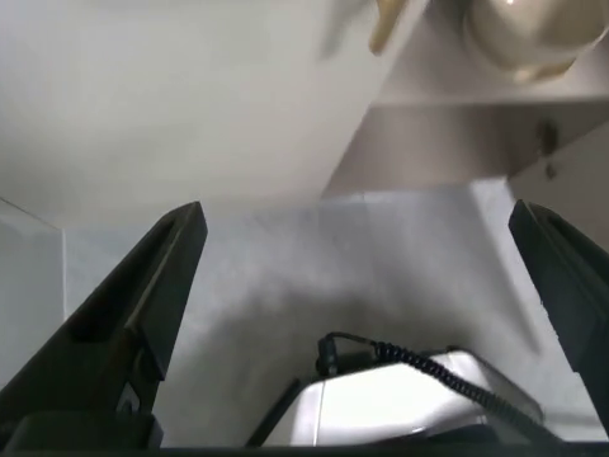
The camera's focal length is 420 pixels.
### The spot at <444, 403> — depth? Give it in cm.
approx. 53.2cm

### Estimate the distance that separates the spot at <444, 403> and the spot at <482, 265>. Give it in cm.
approx. 39.2cm

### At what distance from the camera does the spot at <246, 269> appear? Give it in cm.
approx. 75.6cm

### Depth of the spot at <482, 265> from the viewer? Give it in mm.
approx. 841mm

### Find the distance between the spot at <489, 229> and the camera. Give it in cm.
approx. 85.2cm

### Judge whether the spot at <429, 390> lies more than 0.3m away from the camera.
yes

